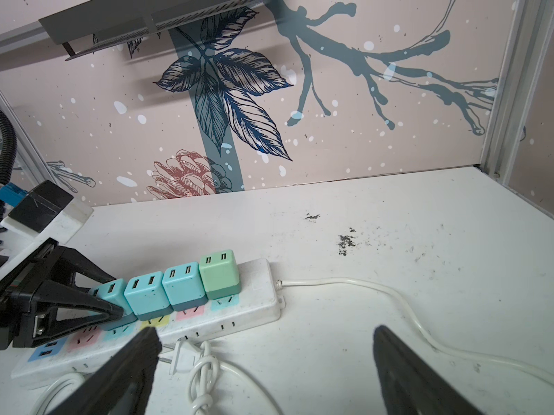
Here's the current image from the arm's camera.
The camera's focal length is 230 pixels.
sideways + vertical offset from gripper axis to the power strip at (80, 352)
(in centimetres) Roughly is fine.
left by 20, down by 17
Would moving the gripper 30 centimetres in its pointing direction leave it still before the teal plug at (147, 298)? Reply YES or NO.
NO
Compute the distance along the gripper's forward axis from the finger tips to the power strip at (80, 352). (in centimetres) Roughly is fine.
10
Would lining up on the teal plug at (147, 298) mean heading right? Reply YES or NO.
NO
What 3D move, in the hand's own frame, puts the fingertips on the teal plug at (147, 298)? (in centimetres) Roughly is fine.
left by 13, down by 12, forward by 12
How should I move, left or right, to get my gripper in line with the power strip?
left
